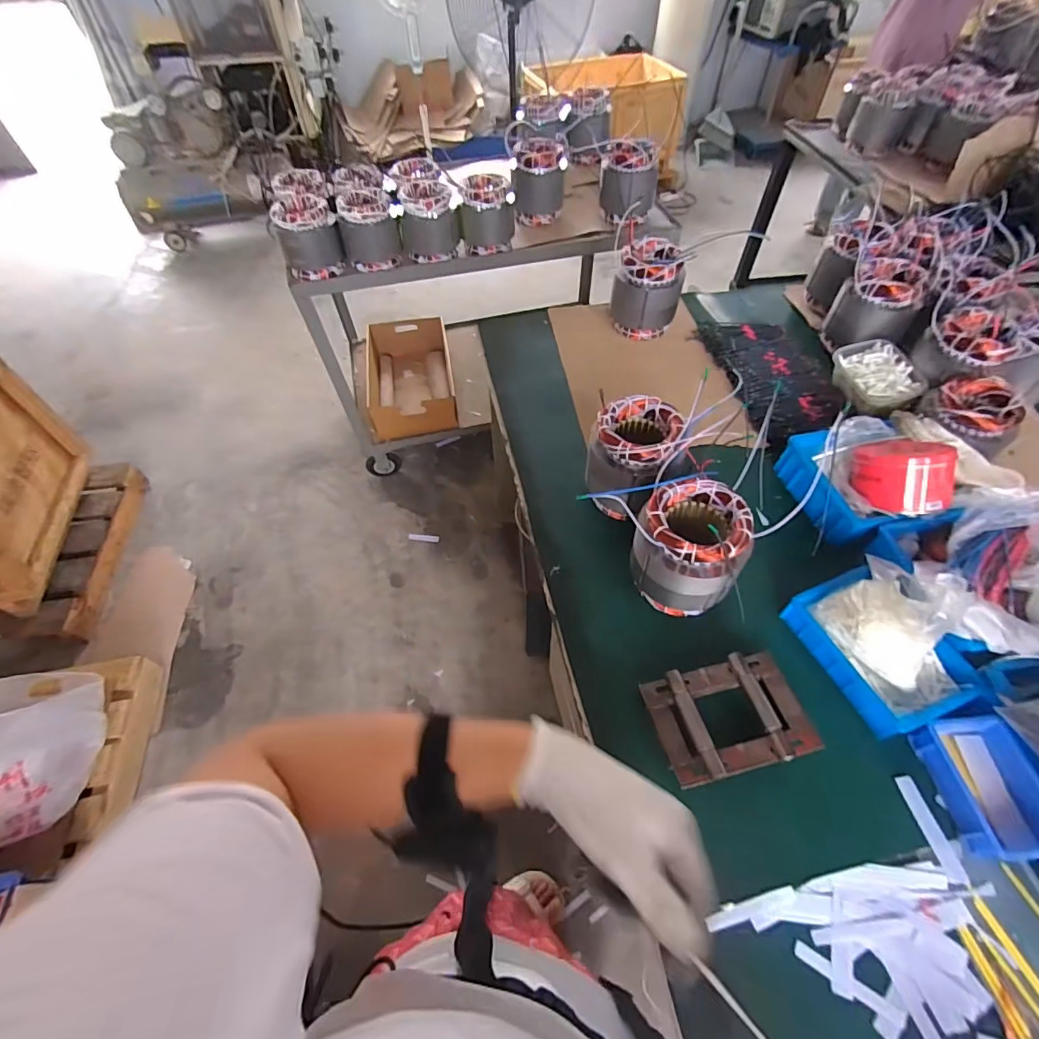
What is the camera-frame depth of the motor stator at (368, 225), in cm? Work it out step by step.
Edge pixels: (367, 187), (367, 272)
Physical size parallel to the image plane ≈ 22.6 cm
Size in the image = 272 - 187 = 85 px
Focal length ≈ 490 px
Depth = focal length · physical size / size in the image = 490 · 22.6 / 85 = 130.3 cm
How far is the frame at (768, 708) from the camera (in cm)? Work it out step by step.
Edge pixels: (657, 737), (797, 698)
Physical size parallel to the image plane ≈ 19.4 cm
Size in the image = √((797 - 657)² + (737 - 698)²) = 145 px
Depth = focal length · physical size / size in the image = 490 · 19.4 / 145 = 65.6 cm
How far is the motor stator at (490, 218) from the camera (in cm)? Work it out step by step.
Edge pixels: (487, 172), (487, 254)
Physical size parallel to the image plane ≈ 22.6 cm
Size in the image = 254 - 172 = 82 px
Depth = focal length · physical size / size in the image = 490 · 22.6 / 82 = 135.0 cm
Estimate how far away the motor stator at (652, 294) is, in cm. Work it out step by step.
Edge pixels: (658, 237), (636, 339)
Physical size parallel to the image plane ≈ 24.6 cm
Size in the image = √((658 - 636)² + (339 - 237)²) = 104 px
Depth = focal length · physical size / size in the image = 490 · 24.6 / 104 = 115.9 cm
